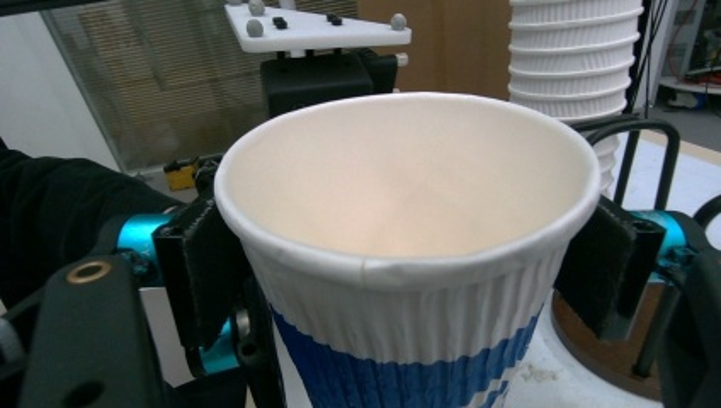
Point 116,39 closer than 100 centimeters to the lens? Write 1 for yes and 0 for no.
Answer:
0
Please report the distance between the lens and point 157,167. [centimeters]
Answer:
Maybe 255.7 centimeters.
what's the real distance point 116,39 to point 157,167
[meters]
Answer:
They're about 0.818 meters apart.
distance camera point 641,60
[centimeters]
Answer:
Roughly 116.9 centimeters from the viewpoint.
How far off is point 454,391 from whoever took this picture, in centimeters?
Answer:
Somewhere near 7.1 centimeters.
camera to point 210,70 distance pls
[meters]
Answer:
The depth is 2.361 meters.
